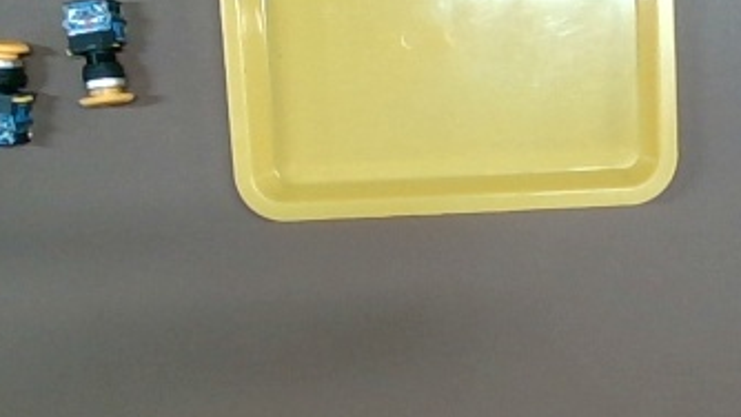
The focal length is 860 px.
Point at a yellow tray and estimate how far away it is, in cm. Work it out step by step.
Location: (447, 21)
Edges: (226, 43), (671, 21)
Size in pixels = √((671 - 226)² + (43 - 21)²) = 446 px
Actual size ≈ 33.0 cm
Distance from the camera = focal length · actual size / size in pixels = 860 · 33.0 / 446 = 63.6 cm
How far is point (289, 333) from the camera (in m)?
0.69
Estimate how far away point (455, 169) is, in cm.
67.0
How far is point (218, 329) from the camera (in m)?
0.69
